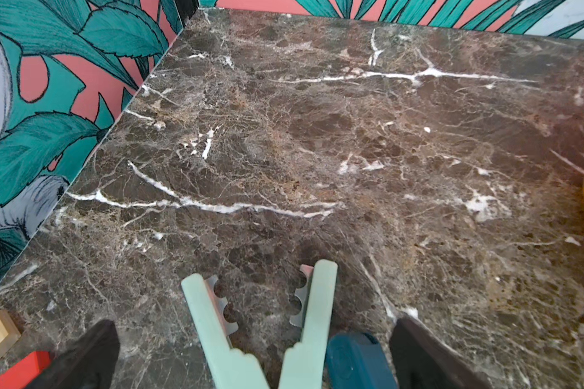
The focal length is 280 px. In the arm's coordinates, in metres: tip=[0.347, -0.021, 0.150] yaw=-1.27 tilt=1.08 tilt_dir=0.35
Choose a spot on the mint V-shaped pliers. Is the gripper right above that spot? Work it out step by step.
Mint V-shaped pliers: at (248, 369)
Where the gripper would land: (269, 359)
Gap right in the image ≈ -0.013 m
Gap up in the image ≈ -0.007 m
Image right, in the arm's axes = (cos(yaw), sin(yaw)) = (cos(-1.27), sin(-1.27)) = (0.296, -0.955)
Image up, in the arm's axes = (-sin(yaw), cos(yaw)) = (0.955, 0.296)
Move = gap right × image right + gap up × image up = -0.013 × (0.296, -0.955) + (-0.007) × (0.955, 0.296) = (-0.011, 0.010) m
Goal = tip + move = (0.347, -0.021) + (-0.011, 0.010) = (0.336, -0.011) m
Distance to move = √((-0.011)² + 0.010²) = 0.015 m
Lined up (within 0.02 m)? 0.015 < 0.02, so yes
